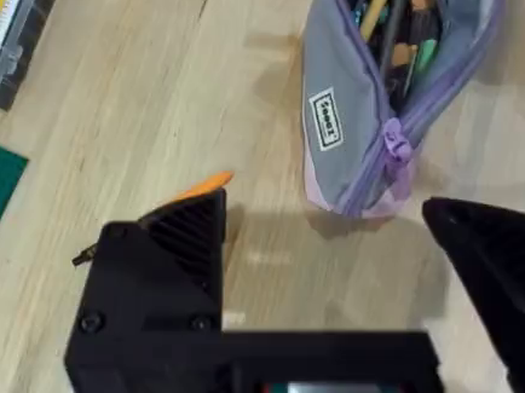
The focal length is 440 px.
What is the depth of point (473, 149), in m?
0.337
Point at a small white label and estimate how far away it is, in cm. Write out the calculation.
Location: (322, 100)
Endpoints: (320, 91), (332, 147)
Span in the image = √((332 − 320)² + (147 − 91)²) = 57 px
Physical span ≈ 4.0 cm
Depth = focal length × physical span ÷ span in the image = 440 × 4.0 ÷ 57 = 30.9 cm
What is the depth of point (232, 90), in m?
0.371
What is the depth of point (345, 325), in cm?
32.7
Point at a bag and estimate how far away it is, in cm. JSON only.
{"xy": [363, 138], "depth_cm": 27.1}
